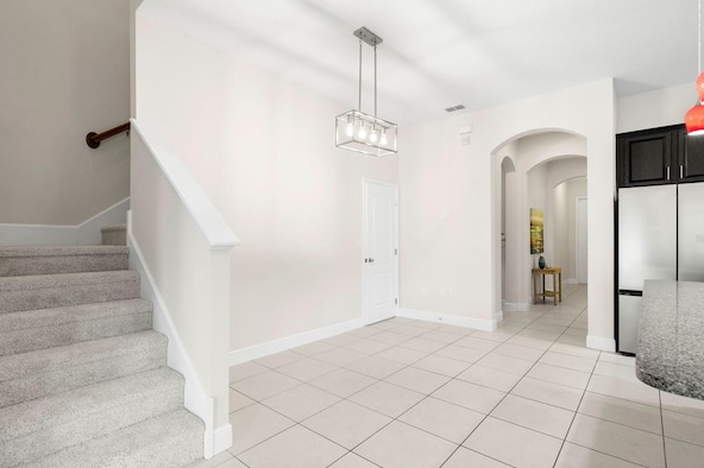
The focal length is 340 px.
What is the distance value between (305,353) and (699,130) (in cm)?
377

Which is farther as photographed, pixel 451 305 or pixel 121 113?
pixel 451 305

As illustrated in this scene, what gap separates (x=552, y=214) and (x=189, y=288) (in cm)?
841

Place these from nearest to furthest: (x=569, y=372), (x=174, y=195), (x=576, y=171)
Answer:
(x=174, y=195) → (x=569, y=372) → (x=576, y=171)

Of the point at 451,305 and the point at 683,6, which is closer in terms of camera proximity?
the point at 683,6

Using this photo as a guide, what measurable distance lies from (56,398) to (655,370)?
2572 millimetres

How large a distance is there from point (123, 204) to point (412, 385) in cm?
370

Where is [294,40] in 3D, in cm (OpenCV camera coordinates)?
(-54, -180, 324)

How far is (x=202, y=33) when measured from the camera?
3188 mm

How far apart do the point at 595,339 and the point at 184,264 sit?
436cm

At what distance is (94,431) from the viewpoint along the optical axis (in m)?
1.82

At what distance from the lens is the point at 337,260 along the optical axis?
4.60 metres

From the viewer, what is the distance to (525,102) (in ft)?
14.7

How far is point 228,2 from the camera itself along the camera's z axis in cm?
275

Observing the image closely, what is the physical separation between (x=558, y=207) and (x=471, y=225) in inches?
221

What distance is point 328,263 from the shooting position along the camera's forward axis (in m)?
4.49

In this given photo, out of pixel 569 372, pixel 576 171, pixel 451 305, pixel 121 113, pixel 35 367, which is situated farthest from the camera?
pixel 576 171

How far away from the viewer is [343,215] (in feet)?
15.4

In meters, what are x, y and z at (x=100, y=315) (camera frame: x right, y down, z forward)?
(-1.64, 0.53, 2.26)

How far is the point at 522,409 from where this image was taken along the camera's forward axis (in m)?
2.53

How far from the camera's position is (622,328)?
12.1 feet

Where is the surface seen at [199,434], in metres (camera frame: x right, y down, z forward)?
(-0.88, 1.16, 1.98)

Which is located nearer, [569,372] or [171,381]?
[171,381]
